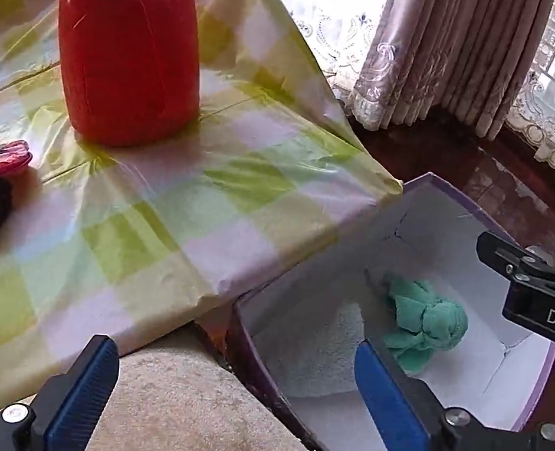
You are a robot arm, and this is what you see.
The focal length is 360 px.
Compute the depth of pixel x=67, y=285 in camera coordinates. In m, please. Somewhere near 0.211 m.
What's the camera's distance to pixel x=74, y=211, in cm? Pixel x=74, y=211 sits about 25.2 cm away.
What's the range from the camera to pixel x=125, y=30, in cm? 23.0 cm from the camera.
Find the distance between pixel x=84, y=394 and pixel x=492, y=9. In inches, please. Close to 72.1 in.
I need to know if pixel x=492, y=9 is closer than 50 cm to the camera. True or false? False
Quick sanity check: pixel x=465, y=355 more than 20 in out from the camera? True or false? False
